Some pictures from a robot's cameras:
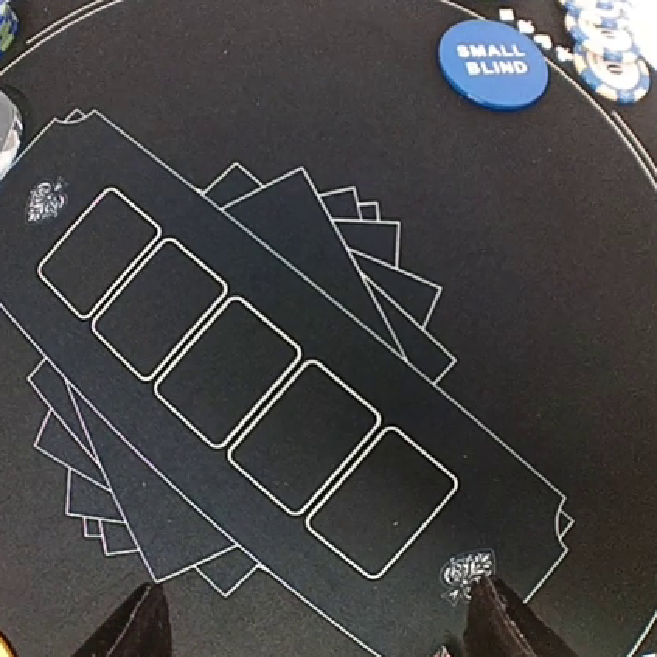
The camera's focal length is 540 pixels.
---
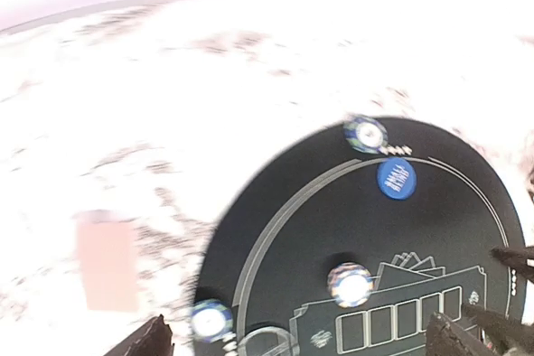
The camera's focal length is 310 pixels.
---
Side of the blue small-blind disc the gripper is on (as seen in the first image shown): left
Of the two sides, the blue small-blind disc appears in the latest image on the right.
